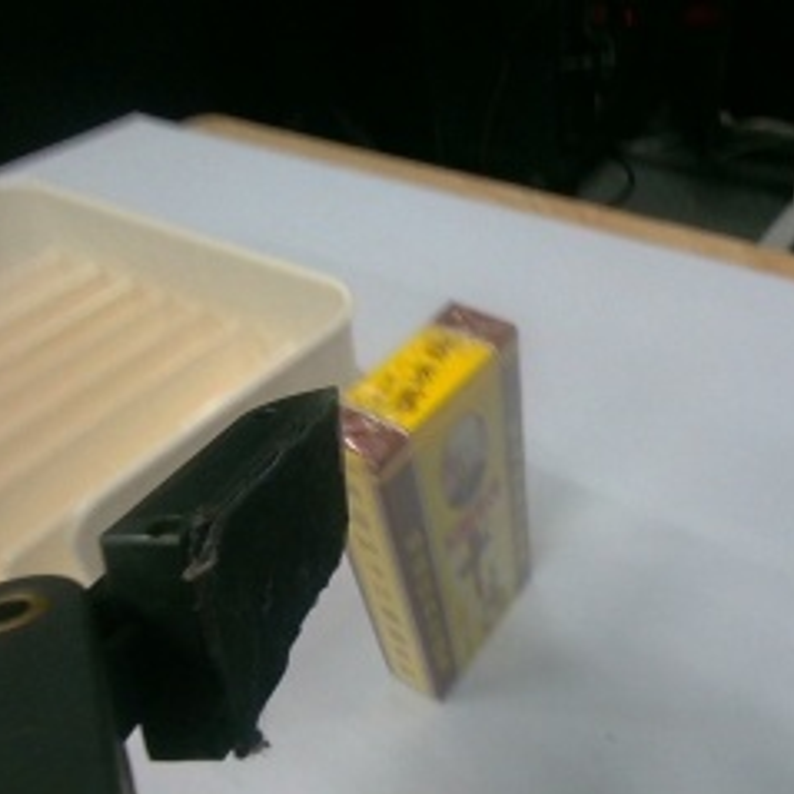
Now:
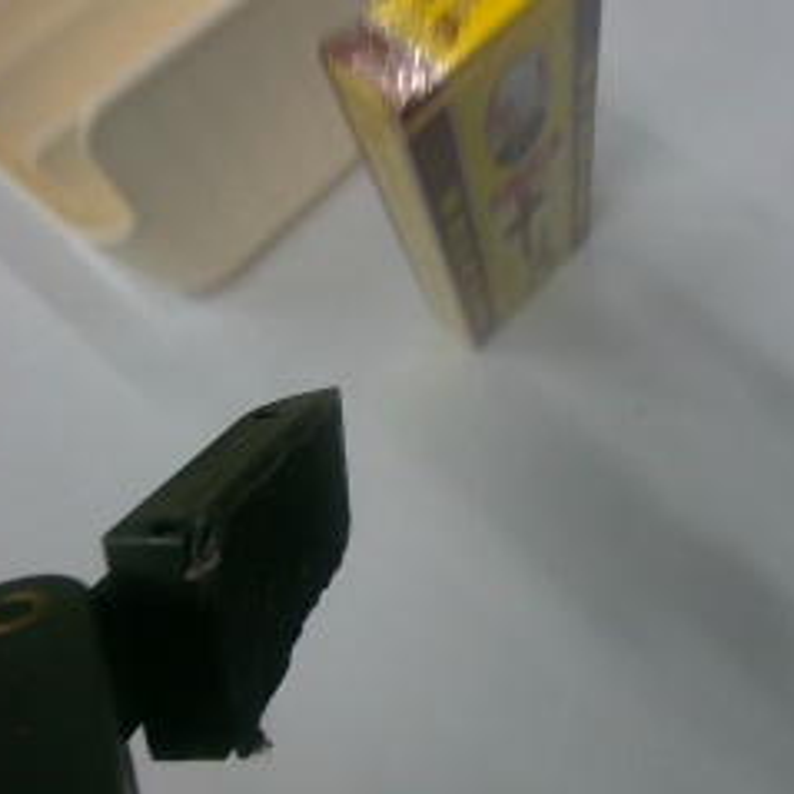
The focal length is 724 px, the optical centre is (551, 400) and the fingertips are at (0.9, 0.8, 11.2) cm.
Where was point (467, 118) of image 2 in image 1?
[426, 467]
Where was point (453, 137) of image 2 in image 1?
[416, 484]
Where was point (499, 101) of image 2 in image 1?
[450, 451]
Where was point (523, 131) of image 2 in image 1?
[469, 477]
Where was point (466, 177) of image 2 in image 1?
[426, 519]
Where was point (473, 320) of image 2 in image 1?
[435, 665]
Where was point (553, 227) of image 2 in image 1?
[500, 566]
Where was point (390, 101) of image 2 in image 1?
[367, 455]
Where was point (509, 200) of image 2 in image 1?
[462, 541]
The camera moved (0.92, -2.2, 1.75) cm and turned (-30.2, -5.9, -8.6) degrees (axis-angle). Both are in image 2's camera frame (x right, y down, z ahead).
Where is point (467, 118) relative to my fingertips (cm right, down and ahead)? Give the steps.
In image 1: (426, 467)
Lens distortion: small
With the camera's turn undone = (426, 467) rotated by (30.2, 5.9, 8.6) degrees = (516, 50)
Shift in y = 50 - 118 = -68 px
Pixels from centre = 50 - 400 = -350 px
Depth = (focal length × move down - pixels from centre × move ahead) / shift = (724 × (-2.2) - (-350) × 1.75) / (-68) = (-1592.8 - (-612.5)) / (-68) = -980.3 / (-68) = 14.4 cm
Right of the camera = (x - centre x) × depth / focal length = (467 - 551) × 14.4 / 724 = -1.7 cm
Down from the camera = (y - centre y) × depth / focal length = (118 - 400) × 14.4 / 724 = -5.6 cm
From the fingertips = (right, down, depth) - fingertips = (-1.7, -5.6, 14.4) - (0.9, 0.8, 11.2) = (-2.6, -6.4, 3.2) cm
Would closing now pinch that exact spot? no
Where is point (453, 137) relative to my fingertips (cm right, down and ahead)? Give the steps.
In image 1: (416, 484)
Lens distortion: small
With the camera's turn undone = (416, 484) rotated by (30.2, 5.9, 8.6) degrees = (504, 69)
Shift in y = 69 - 137 = -68 px
Pixels from centre = 69 - 400 = -331 px
Depth = (focal length × move down - pixels from centre × move ahead) / shift = (724 × (-2.2) - (-331) × 1.75) / (-68) = (-1592.8 - (-579.25)) / (-68) = -1013.55 / (-68) = 14.9 cm
Right of the camera = (x - centre x) × depth / focal length = (453 - 551) × 14.9 / 724 = -2.0 cm
Down from the camera = (y - centre y) × depth / focal length = (137 - 400) × 14.9 / 724 = -5.4 cm
From the fingertips = (right, down, depth) - fingertips = (-2.0, -5.4, 14.9) - (0.9, 0.8, 11.2) = (-2.9, -6.2, 3.7) cm
Would closing now pinch that exact spot? no
